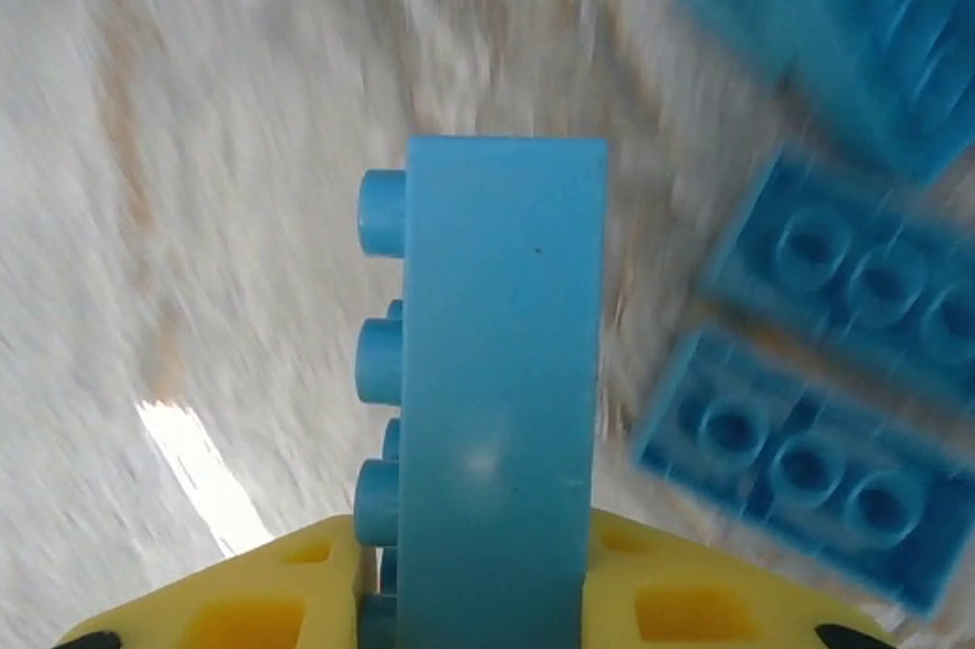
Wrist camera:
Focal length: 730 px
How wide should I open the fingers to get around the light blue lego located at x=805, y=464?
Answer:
3.1 centimeters
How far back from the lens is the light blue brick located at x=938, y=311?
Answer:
14.6 centimeters
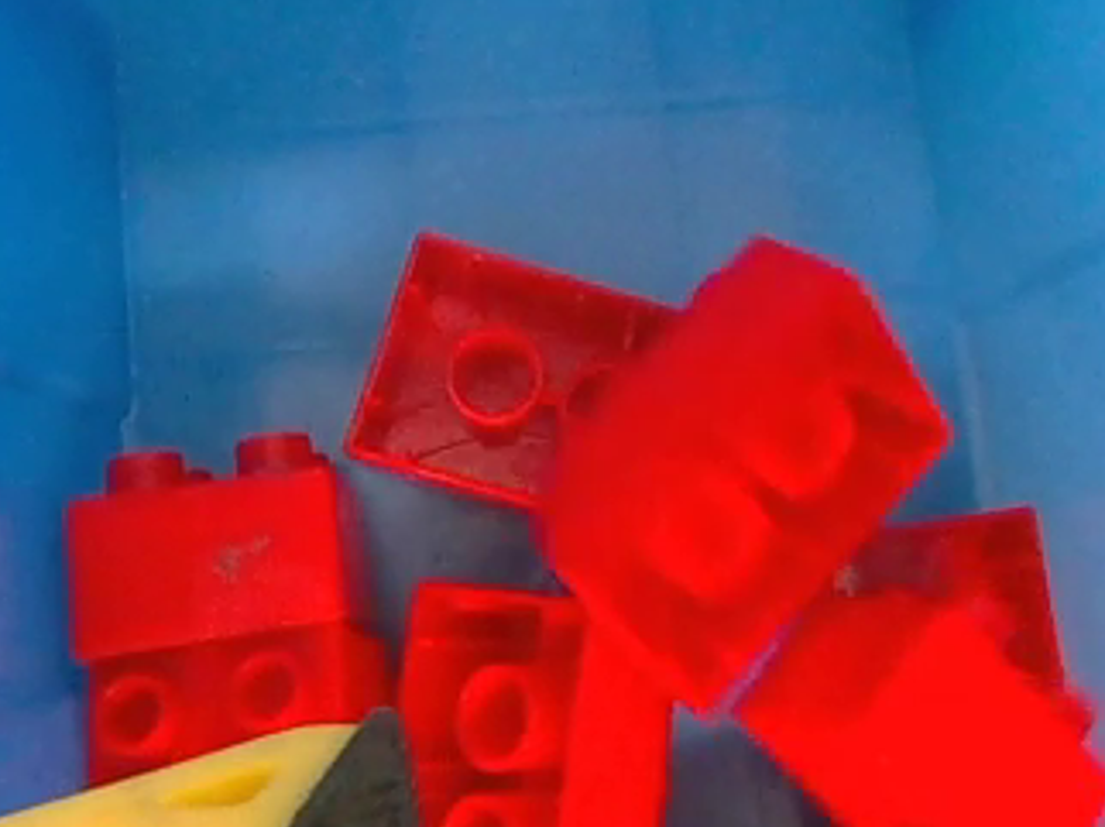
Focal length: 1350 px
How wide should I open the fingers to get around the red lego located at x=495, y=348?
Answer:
2.8 centimeters
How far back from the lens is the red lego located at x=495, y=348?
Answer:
18.0 centimeters
